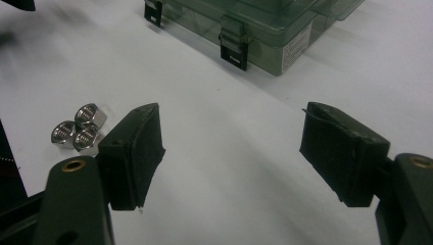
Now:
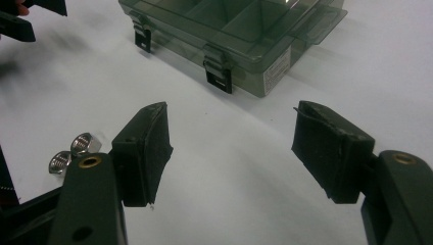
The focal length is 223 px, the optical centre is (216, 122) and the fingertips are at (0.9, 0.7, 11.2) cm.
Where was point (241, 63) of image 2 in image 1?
[261, 36]
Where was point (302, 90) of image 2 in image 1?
[320, 70]
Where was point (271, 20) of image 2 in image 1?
out of view
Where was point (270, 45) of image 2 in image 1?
[294, 17]
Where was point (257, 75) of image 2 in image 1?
[277, 49]
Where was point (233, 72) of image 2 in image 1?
[250, 48]
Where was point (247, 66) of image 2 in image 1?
[268, 39]
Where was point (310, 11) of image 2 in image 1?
out of view
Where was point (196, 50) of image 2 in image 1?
[210, 25]
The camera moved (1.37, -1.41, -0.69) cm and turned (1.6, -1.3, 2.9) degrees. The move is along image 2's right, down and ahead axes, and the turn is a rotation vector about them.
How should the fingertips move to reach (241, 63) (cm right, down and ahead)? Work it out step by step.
Match in image 1: (261, 36)
Lens distortion: small
Corrected for the turn = (261, 36) rotated by (-1.6, 1.3, -2.9) degrees = (262, 40)
Shift in y = 40 - 63 = -23 px
Pixels from centre = 40 - 122 = -82 px
Depth = (focal length * move down - pixels from centre * move ahead) / shift = (223 * (-1.41) - (-82) * (-0.69)) / (-23) = (-314.43 - 56.58) / (-23) = -371.01 / (-23) = 16.1 cm
Right of the camera = (x - centre x) * depth / focal length = (241 - 216) * 16.1 / 223 = 1.8 cm
Down from the camera = (y - centre y) * depth / focal length = (63 - 122) * 16.1 / 223 = -4.3 cm
Offset = (right, down, depth) - fingertips = (1.8, -4.3, 16.1) - (0.9, 0.7, 11.2) = (0.9, -5.0, 4.9) cm
Between the fingers? no
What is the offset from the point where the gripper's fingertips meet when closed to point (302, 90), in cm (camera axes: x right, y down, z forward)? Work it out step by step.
Match in image 1: (320, 70)
Lens distortion: small
Corrected for the turn = (320, 70) rotated by (-1.6, 1.3, -2.9) degrees = (323, 71)
Shift in x = 323 - 302 = 21 px
Pixels from centre = 323 - 216 = 107 px
Depth = (focal length * move right - pixels from centre * move ahead) / shift = (223 * 1.37 - 107 * (-0.69)) / 21 = (305.51 - (-73.83)) / 21 = 379.34 / 21 = 18.1 cm
Right of the camera = (x - centre x) * depth / focal length = (302 - 216) * 18.1 / 223 = 7.0 cm
Down from the camera = (y - centre y) * depth / focal length = (90 - 122) * 18.1 / 223 = -2.6 cm
Offset = (right, down, depth) - fingertips = (7.0, -2.6, 18.1) - (0.9, 0.7, 11.2) = (6.1, -3.3, 6.9) cm
Between the fingers? no
